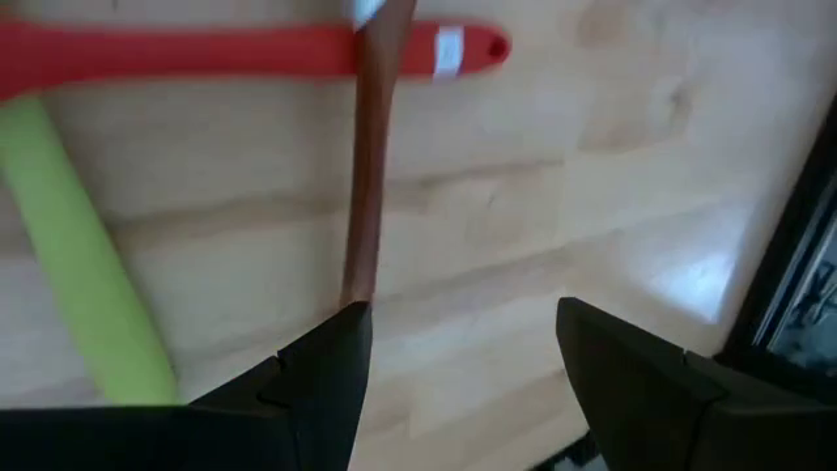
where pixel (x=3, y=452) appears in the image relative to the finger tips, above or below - below
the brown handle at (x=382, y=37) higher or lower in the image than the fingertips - higher
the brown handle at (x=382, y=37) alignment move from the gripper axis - left: 2 centimeters, then up: 7 centimeters
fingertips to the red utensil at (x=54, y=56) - 11 centimeters
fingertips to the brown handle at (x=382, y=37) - 8 centimeters
